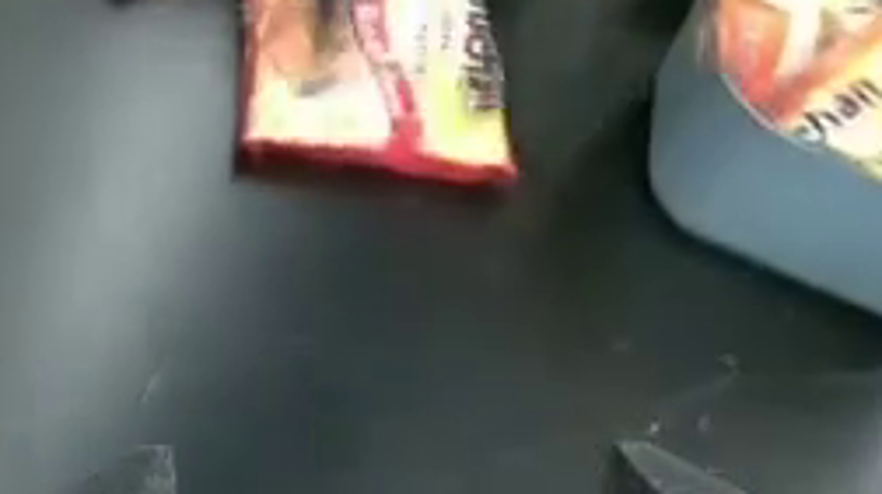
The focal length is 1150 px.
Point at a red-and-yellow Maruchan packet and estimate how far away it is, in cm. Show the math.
Pixel: (372, 92)
Opposite edges: (246, 47), (491, 47)
Size in the image = 491 - 246 = 245 px
True size ≈ 10.2 cm
Depth = focal length · true size / size in the image = 1150 · 10.2 / 245 = 47.9 cm
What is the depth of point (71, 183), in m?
0.43
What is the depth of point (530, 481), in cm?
41.3
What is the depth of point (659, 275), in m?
0.49
